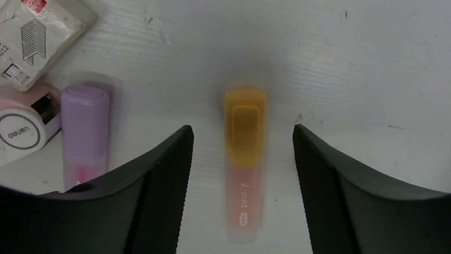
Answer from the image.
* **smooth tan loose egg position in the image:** not in the image
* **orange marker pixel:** [245, 165]
